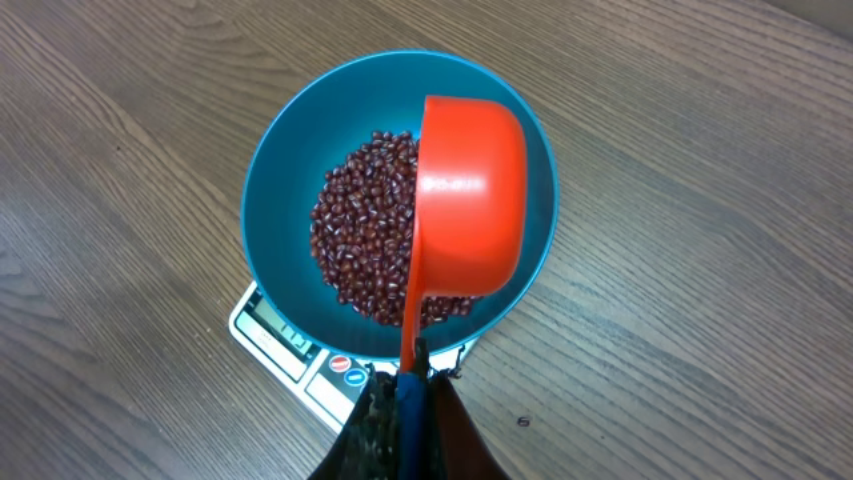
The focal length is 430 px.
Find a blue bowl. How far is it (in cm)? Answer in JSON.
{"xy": [269, 171], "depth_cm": 25.2}
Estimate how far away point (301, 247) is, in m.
0.270
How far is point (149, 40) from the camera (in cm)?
41.0
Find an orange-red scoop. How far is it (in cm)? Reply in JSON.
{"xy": [467, 200], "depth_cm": 9.5}
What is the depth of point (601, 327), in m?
0.288
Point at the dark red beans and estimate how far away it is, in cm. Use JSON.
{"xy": [357, 243], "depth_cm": 27.2}
